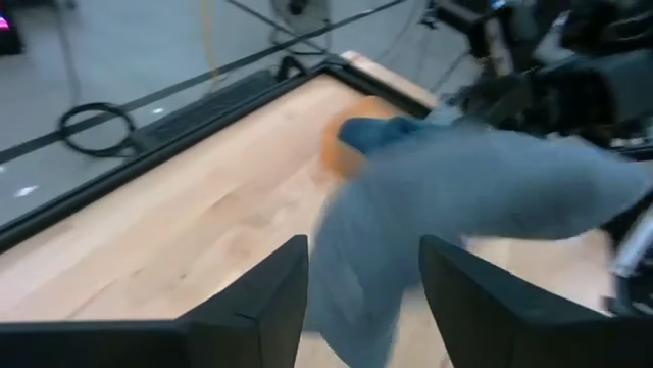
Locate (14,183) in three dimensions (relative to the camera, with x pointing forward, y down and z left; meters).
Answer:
(1.347, -0.016, 1.295)

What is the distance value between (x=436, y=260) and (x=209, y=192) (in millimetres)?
455

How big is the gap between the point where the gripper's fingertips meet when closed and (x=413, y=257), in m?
0.045

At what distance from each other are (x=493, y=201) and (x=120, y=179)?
0.480m

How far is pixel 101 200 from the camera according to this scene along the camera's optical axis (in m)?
0.439

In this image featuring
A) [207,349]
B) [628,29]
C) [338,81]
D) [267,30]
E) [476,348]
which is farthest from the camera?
[267,30]

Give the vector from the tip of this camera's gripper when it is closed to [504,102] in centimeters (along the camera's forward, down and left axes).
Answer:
(16.0, -8.8, -13.4)

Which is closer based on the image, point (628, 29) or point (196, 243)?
point (628, 29)

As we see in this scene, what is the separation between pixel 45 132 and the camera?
1.559 m

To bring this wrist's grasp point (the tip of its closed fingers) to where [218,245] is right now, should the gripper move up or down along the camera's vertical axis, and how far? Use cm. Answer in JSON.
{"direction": "down", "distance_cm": 5.9}

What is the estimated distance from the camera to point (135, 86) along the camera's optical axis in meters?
1.948

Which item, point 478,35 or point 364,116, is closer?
point 478,35

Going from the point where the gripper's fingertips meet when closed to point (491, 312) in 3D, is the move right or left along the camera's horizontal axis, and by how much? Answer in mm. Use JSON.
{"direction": "right", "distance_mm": 23}

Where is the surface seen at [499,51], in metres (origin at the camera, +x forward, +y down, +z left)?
(0.282, -0.117, -0.147)

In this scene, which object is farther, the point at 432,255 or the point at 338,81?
the point at 338,81

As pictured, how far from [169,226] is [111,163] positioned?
1363mm

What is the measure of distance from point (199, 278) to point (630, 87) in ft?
1.481

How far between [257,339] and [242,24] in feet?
10.578

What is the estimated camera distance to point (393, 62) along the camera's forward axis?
3029 mm

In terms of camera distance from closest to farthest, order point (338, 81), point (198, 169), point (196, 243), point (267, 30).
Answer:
1. point (196, 243)
2. point (198, 169)
3. point (338, 81)
4. point (267, 30)

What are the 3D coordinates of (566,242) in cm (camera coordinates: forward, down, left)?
(62.8, 10.6, -45.7)

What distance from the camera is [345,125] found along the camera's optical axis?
0.616 metres

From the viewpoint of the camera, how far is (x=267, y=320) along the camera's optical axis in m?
0.063

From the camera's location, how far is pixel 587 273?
23.10 inches

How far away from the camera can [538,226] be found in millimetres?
141

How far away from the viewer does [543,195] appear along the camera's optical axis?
13.6 centimetres

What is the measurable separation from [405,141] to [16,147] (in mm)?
1781
